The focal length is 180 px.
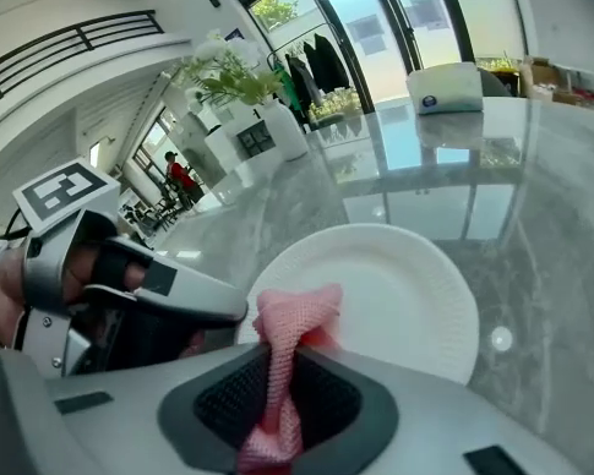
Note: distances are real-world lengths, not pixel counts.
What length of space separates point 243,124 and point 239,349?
342.2cm

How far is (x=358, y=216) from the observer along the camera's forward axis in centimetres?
17.2

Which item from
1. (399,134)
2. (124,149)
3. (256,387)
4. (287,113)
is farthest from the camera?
(124,149)

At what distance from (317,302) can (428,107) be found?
39.3cm

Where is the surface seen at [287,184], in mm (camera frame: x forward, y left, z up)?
(303, 16, 89)

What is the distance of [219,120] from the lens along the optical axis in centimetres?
261.6

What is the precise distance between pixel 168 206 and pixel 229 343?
4759mm

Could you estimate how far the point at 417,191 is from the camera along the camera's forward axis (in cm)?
16.1

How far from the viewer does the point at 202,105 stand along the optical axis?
1.081ft

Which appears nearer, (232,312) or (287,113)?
(232,312)

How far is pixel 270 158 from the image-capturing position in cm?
48.2

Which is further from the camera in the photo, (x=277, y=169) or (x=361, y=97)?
(x=361, y=97)

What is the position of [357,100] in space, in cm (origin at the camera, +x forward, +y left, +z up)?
(236.4, -90.4, 202.2)

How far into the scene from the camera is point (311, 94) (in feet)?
6.907

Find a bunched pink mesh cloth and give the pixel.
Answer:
(285, 343)

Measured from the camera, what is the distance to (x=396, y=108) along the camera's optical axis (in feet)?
1.257

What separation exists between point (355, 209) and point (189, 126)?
3.727 metres

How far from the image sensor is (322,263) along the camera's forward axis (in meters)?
0.145
